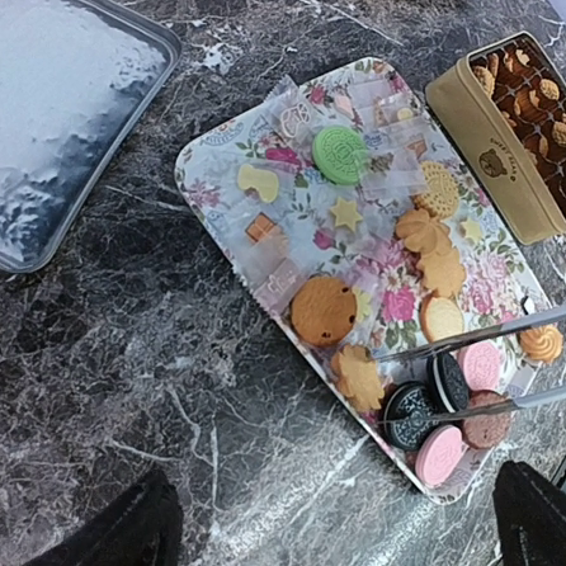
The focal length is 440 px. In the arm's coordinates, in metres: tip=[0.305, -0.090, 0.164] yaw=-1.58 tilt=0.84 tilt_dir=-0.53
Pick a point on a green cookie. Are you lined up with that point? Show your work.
Green cookie: pixel (338, 147)
Spot straight below the gripper: (204, 433)
Error right in the image: about 0.078 m
Error up in the image: about 0.184 m
Image right, in the arm's axes = (cos(yaw), sin(yaw)) = (cos(-1.58), sin(-1.58)) = (-0.009, -1.000)
Image up, in the arm's axes = (-sin(yaw), cos(yaw)) = (1.000, -0.009)
Move = error right * image right + error up * image up = 0.078 * (-0.009, -1.000) + 0.184 * (1.000, -0.009) = (0.183, -0.080) m
New position = tip + move = (0.305, -0.090) + (0.183, -0.080) = (0.488, -0.170) m
Length of the move = sqrt(0.183^2 + (-0.080)^2) = 0.200 m
Lined up (within 0.02 m)? 0.200 >= 0.02, so no
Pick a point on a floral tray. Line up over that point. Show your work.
Floral tray: pixel (369, 260)
Spot straight below the gripper: (204, 433)
Error right in the image: about 0.106 m
Error up in the image: about 0.110 m
Image right, in the arm's axes = (cos(yaw), sin(yaw)) = (cos(-1.58), sin(-1.58)) = (-0.009, -1.000)
Image up, in the arm's axes = (-sin(yaw), cos(yaw)) = (1.000, -0.009)
Move = error right * image right + error up * image up = 0.106 * (-0.009, -1.000) + 0.110 * (1.000, -0.009) = (0.109, -0.107) m
New position = tip + move = (0.305, -0.090) + (0.109, -0.107) = (0.414, -0.197) m
Length of the move = sqrt(0.109^2 + (-0.107)^2) = 0.153 m
Lined up already (within 0.02 m)? 0.153 >= 0.02, so no
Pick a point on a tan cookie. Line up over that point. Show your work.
Tan cookie: pixel (324, 305)
Spot straight below the gripper: (204, 433)
Error right in the image: about 0.068 m
Error up in the image: about 0.076 m
Image right, in the arm's axes = (cos(yaw), sin(yaw)) = (cos(-1.58), sin(-1.58)) = (-0.009, -1.000)
Image up, in the arm's axes = (-sin(yaw), cos(yaw)) = (1.000, -0.009)
Move = error right * image right + error up * image up = 0.068 * (-0.009, -1.000) + 0.076 * (1.000, -0.009) = (0.075, -0.069) m
New position = tip + move = (0.305, -0.090) + (0.075, -0.069) = (0.380, -0.159) m
Length of the move = sqrt(0.075^2 + (-0.069)^2) = 0.102 m
Lined up already (within 0.02 m)? 0.102 >= 0.02, so no
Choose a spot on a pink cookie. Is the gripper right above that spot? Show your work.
Pink cookie: pixel (443, 448)
Spot straight below the gripper: (204, 433)
Error right in the image: about 0.155 m
Error up in the image: about -0.019 m
Image right, in the arm's axes = (cos(yaw), sin(yaw)) = (cos(-1.58), sin(-1.58)) = (-0.009, -1.000)
Image up, in the arm's axes = (-sin(yaw), cos(yaw)) = (1.000, -0.009)
Move = error right * image right + error up * image up = 0.155 * (-0.009, -1.000) + (-0.019) * (1.000, -0.009) = (-0.020, -0.155) m
New position = tip + move = (0.305, -0.090) + (-0.020, -0.155) = (0.285, -0.245) m
Length of the move = sqrt((-0.020)^2 + (-0.155)^2) = 0.156 m
Lined up (within 0.02 m)? 0.156 >= 0.02, so no
